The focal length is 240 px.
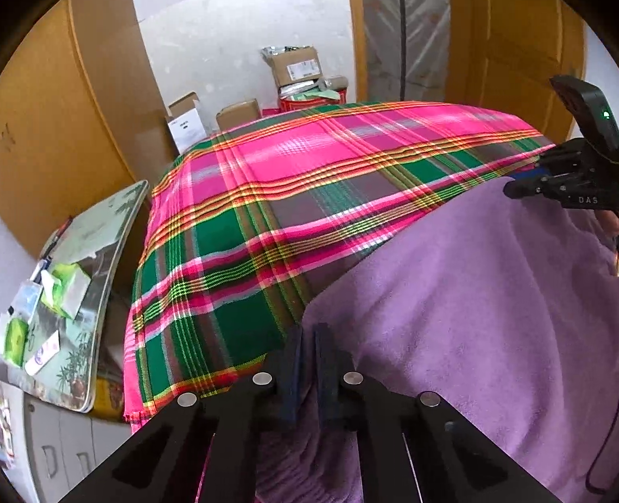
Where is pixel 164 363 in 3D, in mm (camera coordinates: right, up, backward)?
(-87, -65, -115)

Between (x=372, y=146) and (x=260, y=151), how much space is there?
127 millimetres

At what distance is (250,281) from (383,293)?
0.081 m

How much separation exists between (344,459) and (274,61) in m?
1.172

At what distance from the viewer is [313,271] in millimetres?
154

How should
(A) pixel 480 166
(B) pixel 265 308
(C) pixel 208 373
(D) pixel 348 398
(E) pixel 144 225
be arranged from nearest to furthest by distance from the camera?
(D) pixel 348 398 → (C) pixel 208 373 → (B) pixel 265 308 → (A) pixel 480 166 → (E) pixel 144 225

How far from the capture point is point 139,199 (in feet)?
1.654

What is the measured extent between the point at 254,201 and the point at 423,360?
0.169 meters

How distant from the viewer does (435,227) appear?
0.147 meters

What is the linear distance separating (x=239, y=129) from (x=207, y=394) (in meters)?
0.343

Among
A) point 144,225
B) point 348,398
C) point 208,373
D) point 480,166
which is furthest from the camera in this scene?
point 144,225

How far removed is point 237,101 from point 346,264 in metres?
1.179

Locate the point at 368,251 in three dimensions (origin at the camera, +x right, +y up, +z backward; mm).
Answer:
(39, 0, -161)

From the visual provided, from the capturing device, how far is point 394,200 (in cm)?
19.3

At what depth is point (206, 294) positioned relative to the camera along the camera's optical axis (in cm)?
14.3

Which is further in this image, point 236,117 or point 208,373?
point 236,117

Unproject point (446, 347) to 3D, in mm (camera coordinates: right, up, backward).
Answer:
(69, -47, -102)

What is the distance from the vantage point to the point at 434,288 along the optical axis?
4.86 inches

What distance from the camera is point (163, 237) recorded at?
0.598ft

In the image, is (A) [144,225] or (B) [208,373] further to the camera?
(A) [144,225]

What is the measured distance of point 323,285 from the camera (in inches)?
5.82

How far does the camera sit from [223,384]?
0.362 feet

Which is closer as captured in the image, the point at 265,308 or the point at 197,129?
the point at 265,308
